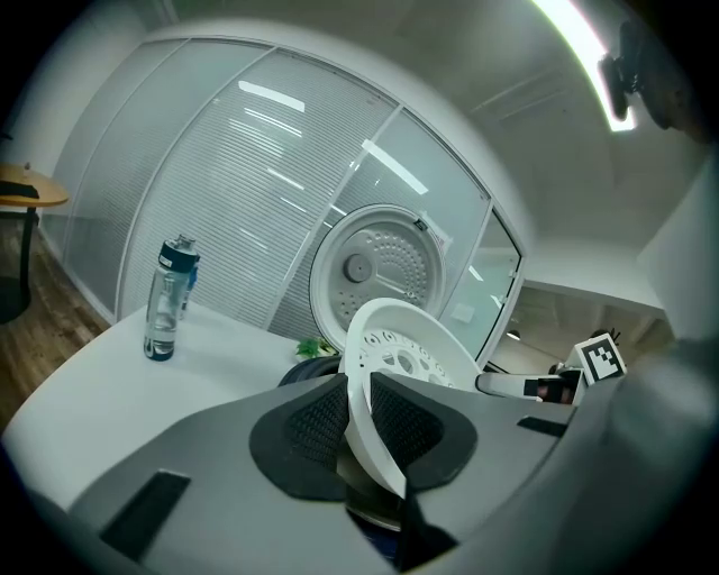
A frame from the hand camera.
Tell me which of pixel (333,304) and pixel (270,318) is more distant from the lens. Pixel (270,318) sits farther back.
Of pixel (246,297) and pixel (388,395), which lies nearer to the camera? Should be pixel (388,395).
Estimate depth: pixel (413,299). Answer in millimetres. Roughly 322 mm from the viewpoint.
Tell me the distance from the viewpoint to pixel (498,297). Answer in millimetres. I'd estimate 1585 mm.
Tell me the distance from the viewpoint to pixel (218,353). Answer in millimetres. Pixel (218,353) sits about 358 mm away.
